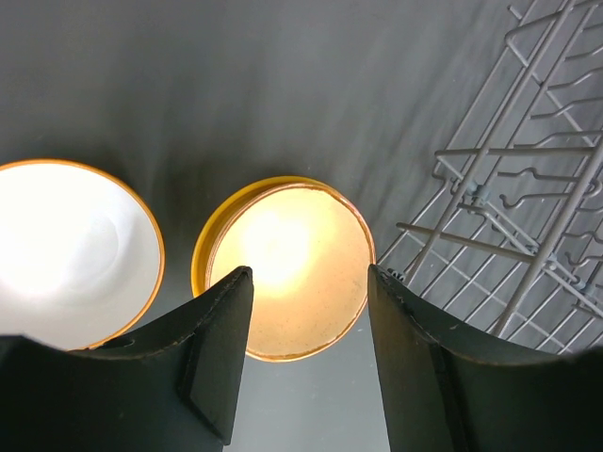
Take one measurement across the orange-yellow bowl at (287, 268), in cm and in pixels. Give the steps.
Real span ≈ 12.0 cm
Edge pixels: (227, 199), (348, 331)
Span in pixels = √((348 − 227)² + (331 − 199)²) = 179 px
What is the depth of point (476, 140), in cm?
34.3
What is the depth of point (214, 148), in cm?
26.8
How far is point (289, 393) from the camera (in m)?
0.324
